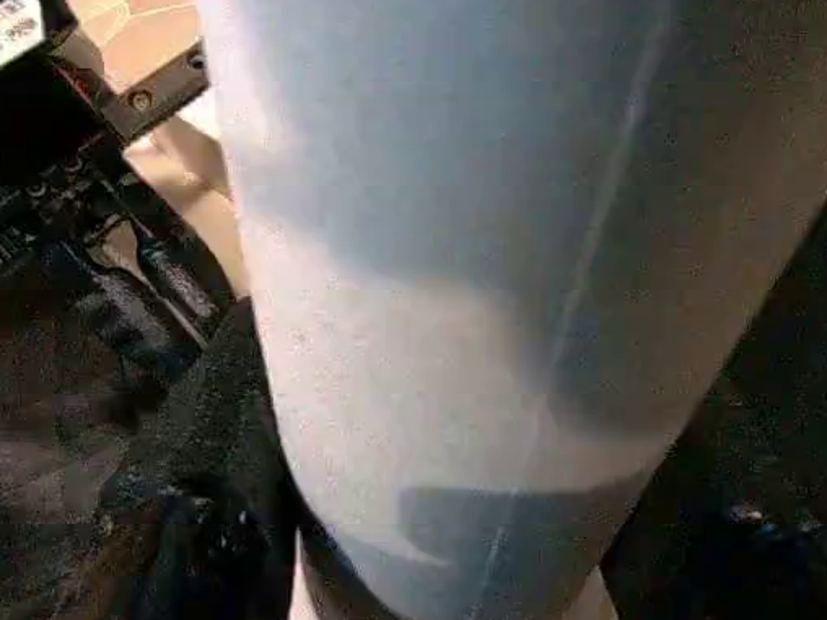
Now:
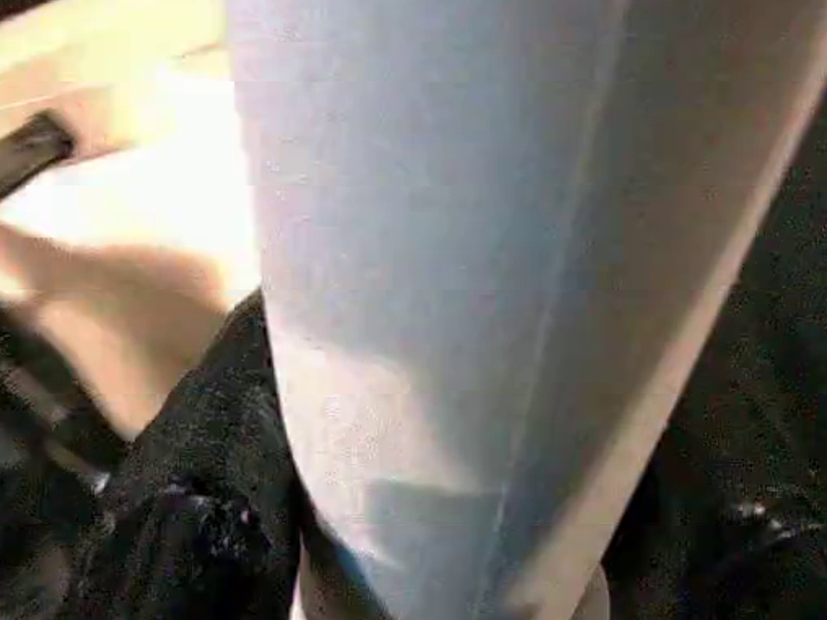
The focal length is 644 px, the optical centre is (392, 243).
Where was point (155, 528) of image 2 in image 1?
on the gripper
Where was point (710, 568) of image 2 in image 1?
on the gripper
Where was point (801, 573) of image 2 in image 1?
on the gripper
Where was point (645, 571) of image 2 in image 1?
on the gripper
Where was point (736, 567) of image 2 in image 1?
on the gripper
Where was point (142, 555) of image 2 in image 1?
on the gripper
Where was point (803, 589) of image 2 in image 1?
on the gripper
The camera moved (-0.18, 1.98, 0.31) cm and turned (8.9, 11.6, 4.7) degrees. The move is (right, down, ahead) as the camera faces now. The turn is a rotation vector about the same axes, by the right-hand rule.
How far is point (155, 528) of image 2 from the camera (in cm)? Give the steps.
In image 1: it moves with the camera, so can't triangulate
Depth by eye ≈ 6.2 cm
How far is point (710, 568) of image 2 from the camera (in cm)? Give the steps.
In image 1: it moves with the camera, so can't triangulate
Depth by eye ≈ 6.4 cm
